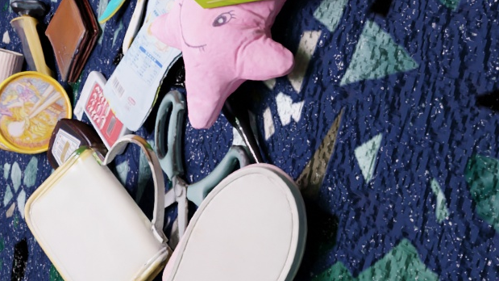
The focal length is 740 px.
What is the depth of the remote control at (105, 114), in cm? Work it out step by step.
Opposite edges: (86, 79), (117, 141)
Real size across the view ~ 9.2 cm
Size in pixels = sqrt((117 - 86)**2 + (141 - 79)**2) = 69 px
Distance = focal length * real size / size in pixels = 740 * 9.2 / 69 = 98.7 cm
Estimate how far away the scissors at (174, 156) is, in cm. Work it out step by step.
Opposite edges: (251, 158), (173, 241)
Real size across the view ~ 12.3 cm
Size in pixels = sqrt((251 - 173)**2 + (241 - 158)**2) = 114 px
Distance = focal length * real size / size in pixels = 740 * 12.3 / 114 = 79.8 cm
